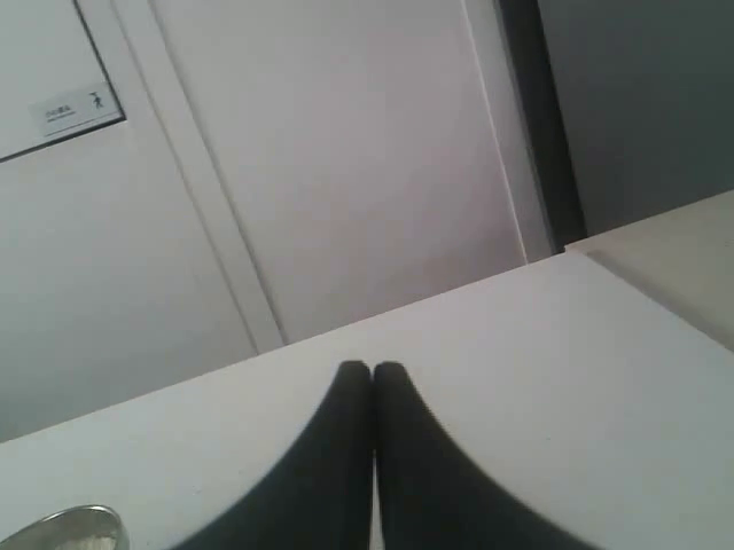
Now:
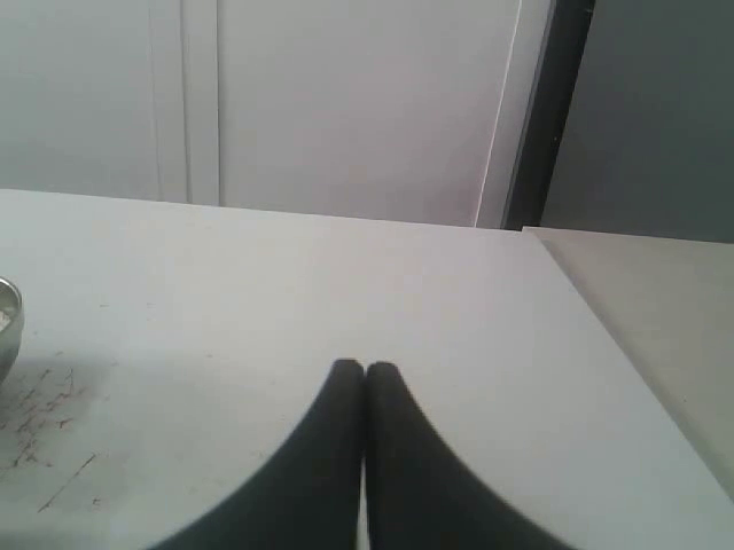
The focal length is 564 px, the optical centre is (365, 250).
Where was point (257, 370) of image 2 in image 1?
hidden
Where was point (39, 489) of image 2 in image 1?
out of view
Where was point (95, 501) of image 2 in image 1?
out of view
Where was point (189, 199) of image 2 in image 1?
[257, 346]
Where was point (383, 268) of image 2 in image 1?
[450, 342]
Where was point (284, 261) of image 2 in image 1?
hidden
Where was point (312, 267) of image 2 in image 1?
hidden
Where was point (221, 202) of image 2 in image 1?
[284, 337]
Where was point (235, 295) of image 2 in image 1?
hidden
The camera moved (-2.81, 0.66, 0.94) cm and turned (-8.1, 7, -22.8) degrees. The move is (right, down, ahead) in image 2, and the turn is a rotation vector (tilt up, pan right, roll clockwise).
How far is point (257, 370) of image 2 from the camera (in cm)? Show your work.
In image 1: hidden, so can't triangulate
Depth by eye ≈ 42.3 cm
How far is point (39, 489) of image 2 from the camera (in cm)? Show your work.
In image 1: out of view, so can't triangulate
Depth by eye ≈ 31.9 cm
